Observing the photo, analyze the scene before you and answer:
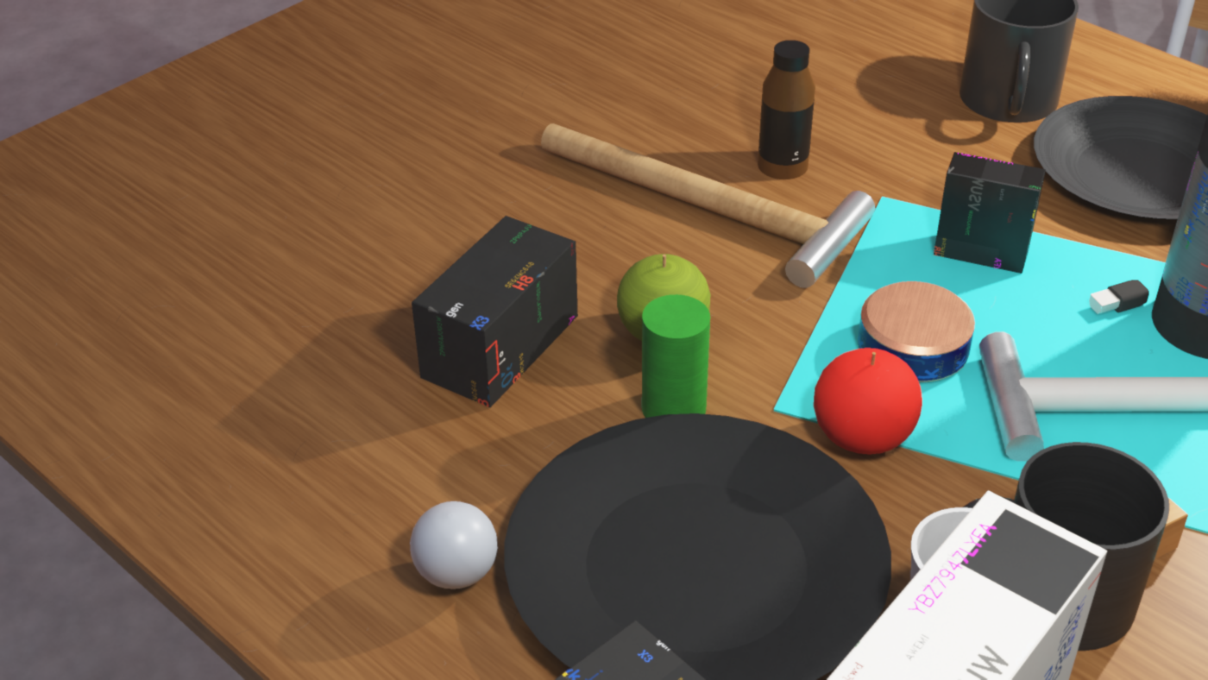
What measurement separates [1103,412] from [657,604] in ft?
1.23

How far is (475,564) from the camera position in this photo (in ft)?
3.33

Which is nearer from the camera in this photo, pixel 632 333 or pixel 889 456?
pixel 889 456

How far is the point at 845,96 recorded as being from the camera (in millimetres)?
1491

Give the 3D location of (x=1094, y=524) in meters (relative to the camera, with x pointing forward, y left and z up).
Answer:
(1.043, -0.323, -0.121)

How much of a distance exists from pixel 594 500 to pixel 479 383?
0.448ft

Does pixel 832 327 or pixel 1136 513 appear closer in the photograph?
pixel 1136 513

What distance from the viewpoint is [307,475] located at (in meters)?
1.12

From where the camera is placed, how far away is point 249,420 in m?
1.17

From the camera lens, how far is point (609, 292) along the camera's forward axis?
4.186 ft

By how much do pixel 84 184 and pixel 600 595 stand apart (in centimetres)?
65.6

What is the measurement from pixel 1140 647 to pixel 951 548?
36.4 cm

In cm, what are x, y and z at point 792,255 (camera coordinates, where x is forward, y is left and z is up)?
(131.0, -15.6, 7.0)

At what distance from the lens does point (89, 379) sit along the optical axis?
1.20 metres

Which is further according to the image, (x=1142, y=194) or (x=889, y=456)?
(x=1142, y=194)

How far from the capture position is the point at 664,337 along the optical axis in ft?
3.60

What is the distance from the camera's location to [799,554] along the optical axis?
3.475 ft

